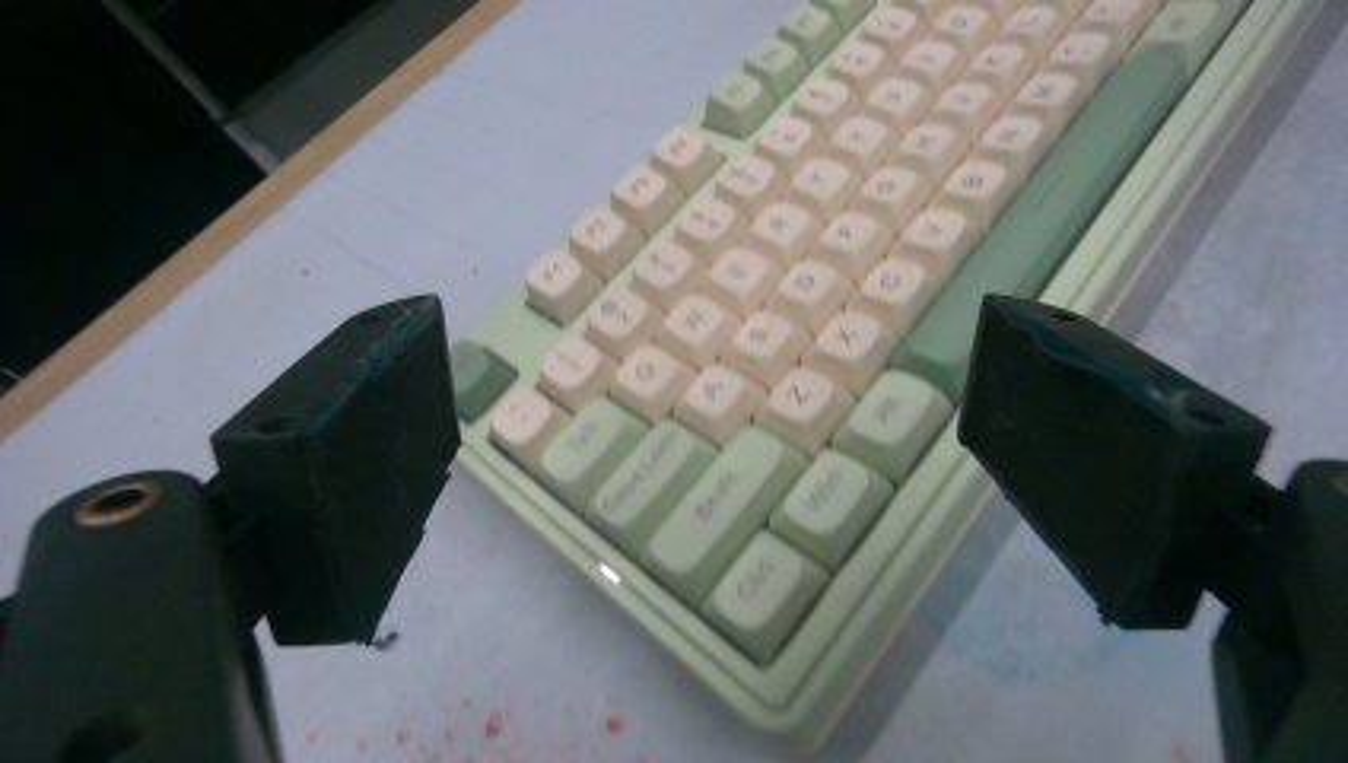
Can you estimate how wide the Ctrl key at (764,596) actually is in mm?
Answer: 17 millimeters
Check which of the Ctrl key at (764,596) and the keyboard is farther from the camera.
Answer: the keyboard
